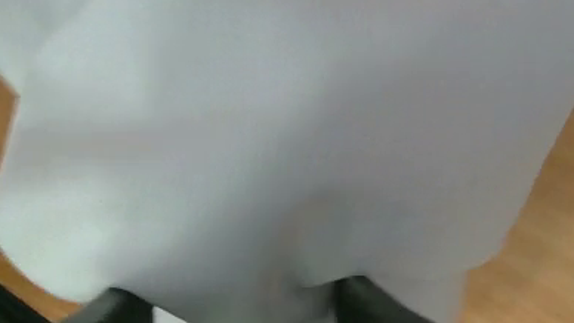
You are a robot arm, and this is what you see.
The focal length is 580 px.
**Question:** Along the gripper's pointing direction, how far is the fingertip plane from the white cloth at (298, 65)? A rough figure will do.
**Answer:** 0.03 m.

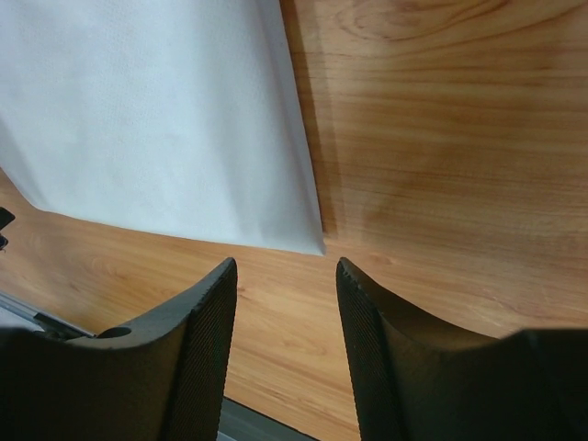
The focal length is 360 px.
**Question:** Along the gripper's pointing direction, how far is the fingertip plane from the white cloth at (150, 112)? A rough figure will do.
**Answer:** 0.04 m.

